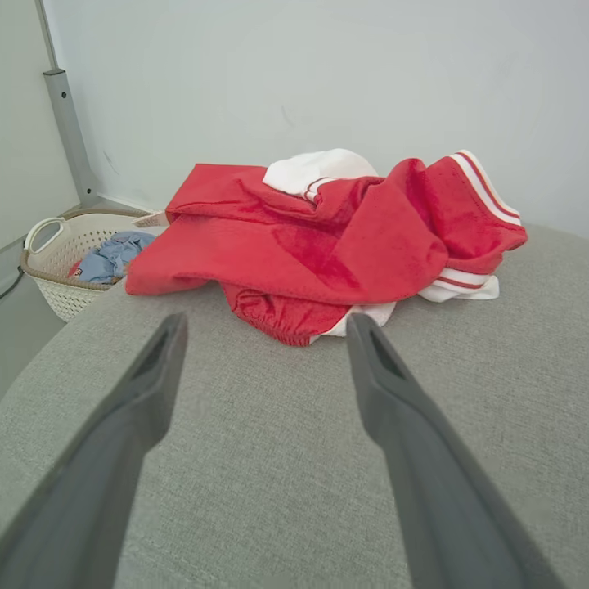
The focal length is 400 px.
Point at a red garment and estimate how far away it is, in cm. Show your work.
Position in the image: (305, 258)
Opposite edges: (134, 260), (524, 242)
Apparent span = √((524 − 134)² + (260 − 242)²) = 390 px
Physical span ≈ 31.5 cm
Distance = focal length × physical span ÷ apparent span = 400 × 31.5 ÷ 390 = 32.3 cm
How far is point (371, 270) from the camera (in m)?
0.279
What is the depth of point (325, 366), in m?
0.279
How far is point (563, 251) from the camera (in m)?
0.392
